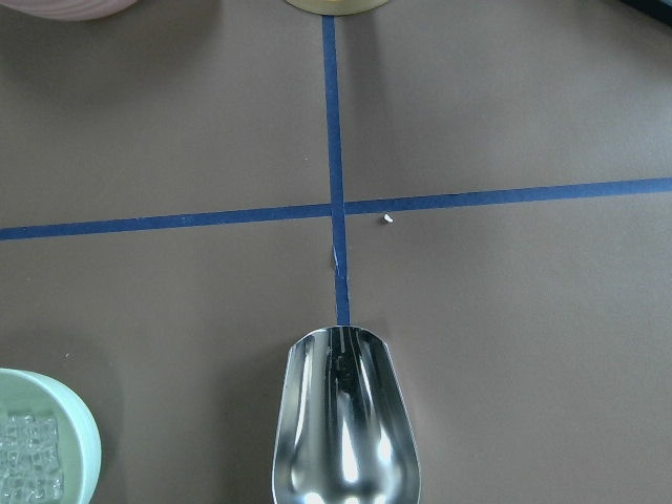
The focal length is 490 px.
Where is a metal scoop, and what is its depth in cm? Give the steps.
Location: (343, 441)
Opposite edges: (279, 415), (406, 415)
Size in pixels = 406 - 279 = 127 px
True size: about 8.8 cm
Depth = focal length * true size / size in pixels = 490 * 8.8 / 127 = 34.0 cm
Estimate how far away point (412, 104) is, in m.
0.38
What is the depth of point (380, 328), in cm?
36.4
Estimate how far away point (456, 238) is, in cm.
36.4
